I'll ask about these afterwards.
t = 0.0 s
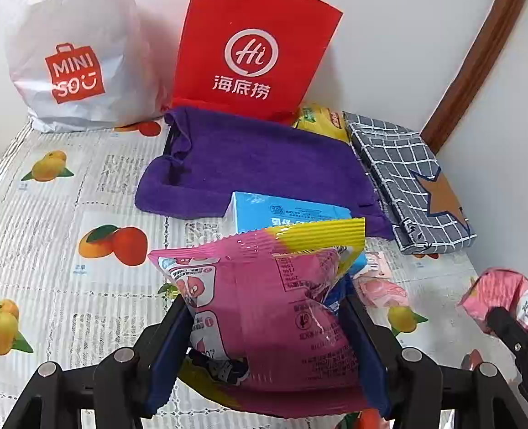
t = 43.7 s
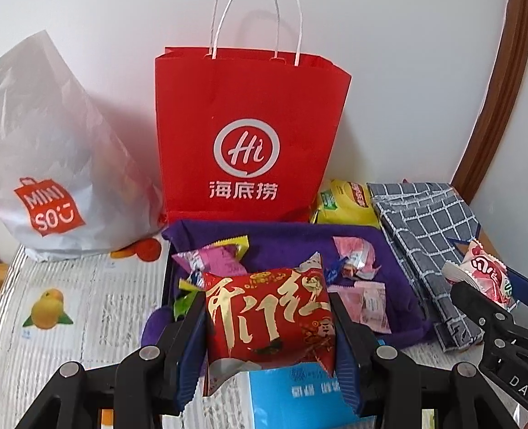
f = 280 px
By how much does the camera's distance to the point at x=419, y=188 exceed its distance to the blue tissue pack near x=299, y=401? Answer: 31.0 centimeters
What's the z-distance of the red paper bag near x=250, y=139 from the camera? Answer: 34.2 centimeters
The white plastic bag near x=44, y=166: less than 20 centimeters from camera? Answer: no
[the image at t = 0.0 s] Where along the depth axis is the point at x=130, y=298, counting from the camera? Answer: 25.0 centimeters
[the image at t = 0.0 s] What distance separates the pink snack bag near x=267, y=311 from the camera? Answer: 9.0 centimeters
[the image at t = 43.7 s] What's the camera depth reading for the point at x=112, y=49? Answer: 32.4 centimeters
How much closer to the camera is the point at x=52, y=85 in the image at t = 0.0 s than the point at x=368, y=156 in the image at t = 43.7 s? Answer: 23.8 centimeters
